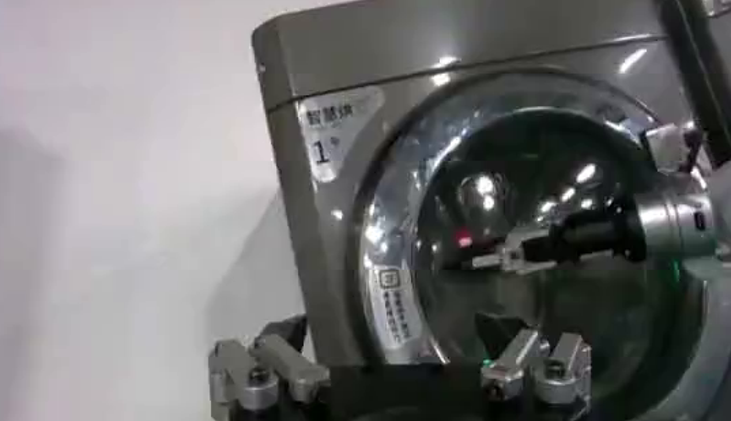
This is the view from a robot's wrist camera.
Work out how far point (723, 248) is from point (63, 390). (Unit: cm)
150.8 centimetres
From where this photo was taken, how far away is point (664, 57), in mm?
722 millimetres
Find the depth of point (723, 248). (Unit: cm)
41.7 centimetres
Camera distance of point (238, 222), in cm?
141.7 centimetres
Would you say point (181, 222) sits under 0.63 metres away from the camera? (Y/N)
N
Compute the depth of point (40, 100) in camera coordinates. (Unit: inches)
56.5 inches
